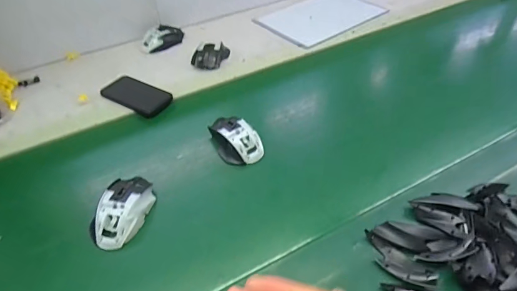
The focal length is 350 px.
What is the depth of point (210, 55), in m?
0.766
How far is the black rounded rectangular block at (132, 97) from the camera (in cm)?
70.9
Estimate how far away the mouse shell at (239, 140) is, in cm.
61.1
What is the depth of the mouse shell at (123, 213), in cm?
51.5
